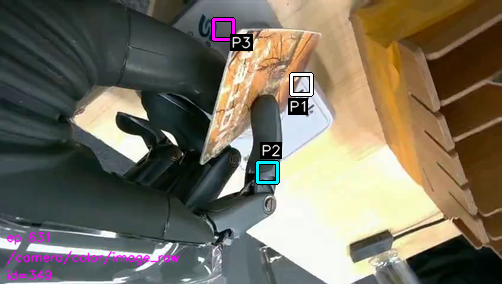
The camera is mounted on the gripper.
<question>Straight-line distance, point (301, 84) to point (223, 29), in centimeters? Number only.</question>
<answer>7.2</answer>
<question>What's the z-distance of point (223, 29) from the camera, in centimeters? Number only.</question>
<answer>18.1</answer>
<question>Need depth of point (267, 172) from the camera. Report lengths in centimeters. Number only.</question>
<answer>12.8</answer>
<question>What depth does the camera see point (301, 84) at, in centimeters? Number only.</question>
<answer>20.2</answer>
